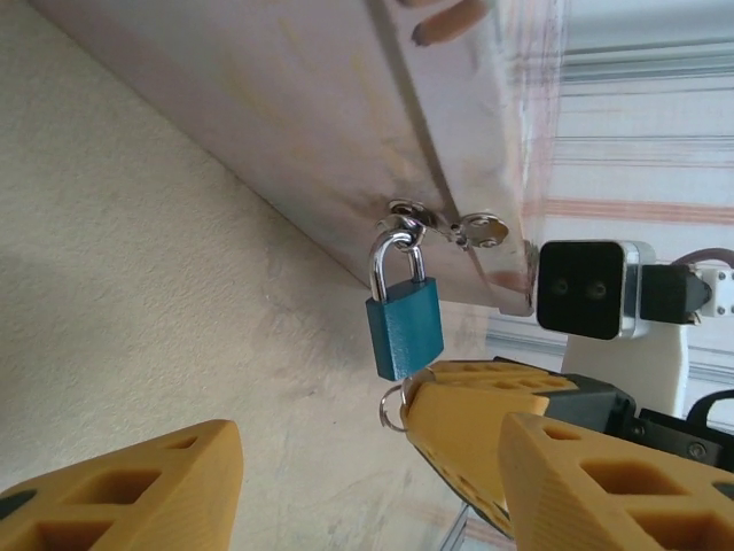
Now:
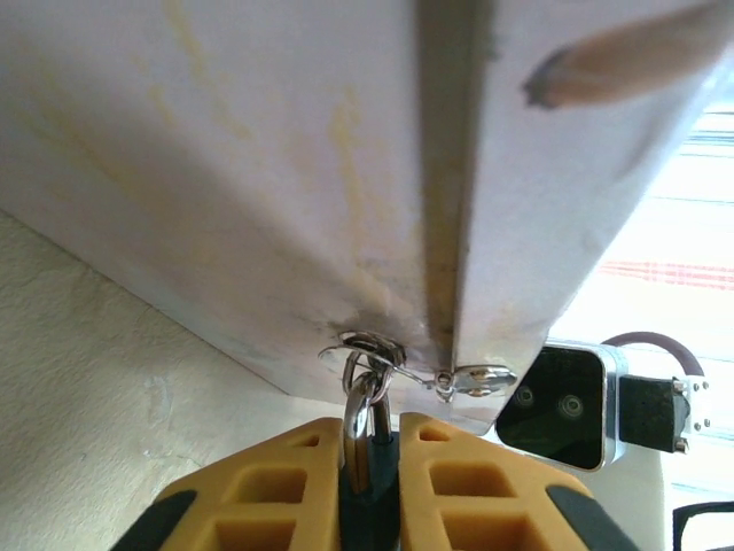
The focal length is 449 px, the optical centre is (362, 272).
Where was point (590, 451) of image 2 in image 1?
[609, 326]
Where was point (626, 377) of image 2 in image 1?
[650, 265]
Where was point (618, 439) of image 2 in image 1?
[639, 317]
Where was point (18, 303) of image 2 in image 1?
[199, 175]
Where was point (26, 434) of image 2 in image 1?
[205, 255]
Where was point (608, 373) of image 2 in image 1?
[628, 260]
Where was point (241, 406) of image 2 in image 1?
[330, 291]
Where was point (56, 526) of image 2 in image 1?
[220, 319]
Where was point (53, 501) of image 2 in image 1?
[218, 303]
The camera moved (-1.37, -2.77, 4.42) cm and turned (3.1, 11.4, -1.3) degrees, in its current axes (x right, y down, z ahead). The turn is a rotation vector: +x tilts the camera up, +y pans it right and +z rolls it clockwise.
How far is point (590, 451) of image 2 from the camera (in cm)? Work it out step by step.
Match in image 1: (609, 326)
Lens distortion: small
Without the rotation = (609, 326) rotated by (-3.1, -11.4, 1.3) degrees = (503, 350)
Parallax in y = 350 - 451 = -101 px
Pixels from centre = 350 - 272 = 78 px
Depth = (focal length × move down - pixels from centre × move ahead) / parallax = (449 × (-2.77) - 78 × 4.42) / (-101) = (-1243.73 - 344.76) / (-101) = -1588.49 / (-101) = 15.7 cm
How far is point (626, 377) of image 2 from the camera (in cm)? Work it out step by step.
Match in image 1: (650, 265)
Lens distortion: small
Without the rotation = (650, 265) rotated by (-3.1, -11.4, 1.3) degrees = (537, 294)
Parallax in x = 537 - 626 = -89 px
Pixels from centre = 537 - 362 = 175 px
Depth = (focal length × move right - pixels from centre × move ahead) / parallax = (449 × (-1.37) - 175 × 4.42) / (-89) = (-615.13 - 773.5) / (-89) = -1388.63 / (-89) = 15.6 cm
